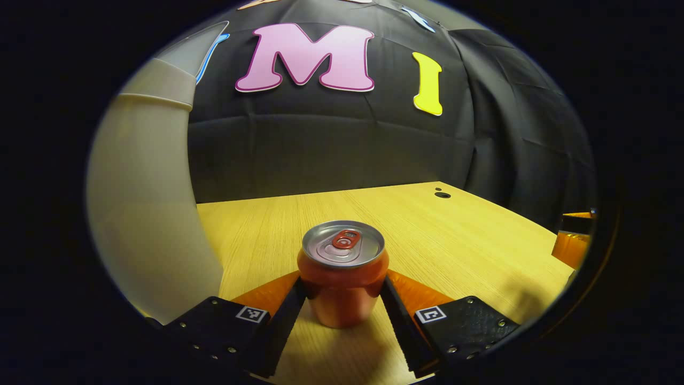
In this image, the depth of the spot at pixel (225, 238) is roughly 27.2 cm.
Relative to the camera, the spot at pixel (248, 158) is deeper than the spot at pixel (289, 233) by 8.0 cm.
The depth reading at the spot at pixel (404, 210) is 39.6 cm.
